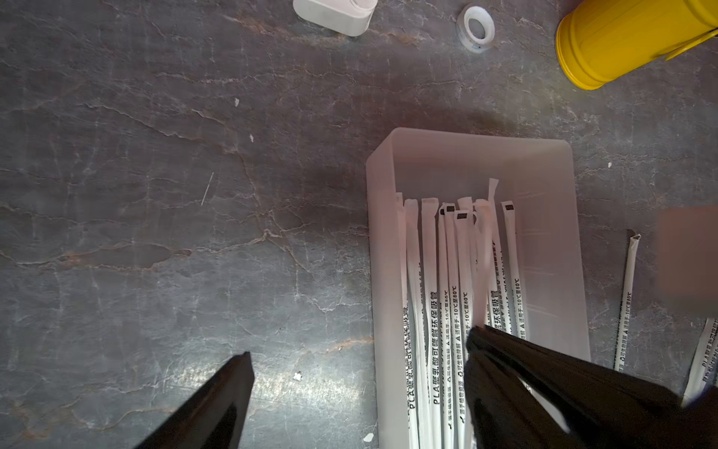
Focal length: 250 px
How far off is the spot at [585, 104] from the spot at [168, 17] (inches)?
Roughly 17.7 in.

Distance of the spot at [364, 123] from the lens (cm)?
About 23.4 cm from the camera.

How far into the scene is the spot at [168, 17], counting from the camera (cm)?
I'd say 19.8 cm.

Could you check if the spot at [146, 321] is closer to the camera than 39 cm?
Yes

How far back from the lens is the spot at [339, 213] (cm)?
Roughly 22.2 cm.

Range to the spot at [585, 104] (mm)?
Its depth is about 313 mm.

